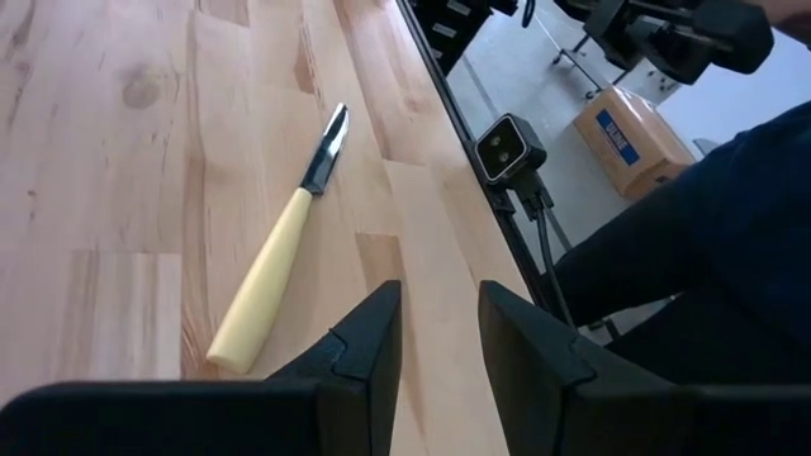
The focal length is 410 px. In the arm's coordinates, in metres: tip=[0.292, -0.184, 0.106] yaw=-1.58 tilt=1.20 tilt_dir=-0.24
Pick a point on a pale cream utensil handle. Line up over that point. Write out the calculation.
Pale cream utensil handle: at (243, 331)
Going straight down, the gripper lands at: (312, 429)
Gap right in the image: about -0.040 m
Gap up in the image: about 0.029 m
Image right, in the arm's axes = (cos(yaw), sin(yaw)) = (cos(-1.58), sin(-1.58)) = (-0.009, -1.000)
Image up, in the arm's axes = (-sin(yaw), cos(yaw)) = (1.000, -0.009)
Move = gap right * image right + gap up * image up = -0.040 * (-0.009, -1.000) + 0.029 * (1.000, -0.009) = (0.029, 0.040) m
Goal = tip + move = (0.292, -0.184) + (0.029, 0.040) = (0.321, -0.144) m
Distance to move = sqrt(0.029^2 + 0.040^2) = 0.049 m
Lined up before moving (within 0.02 m)? 0.049 >= 0.02, so no
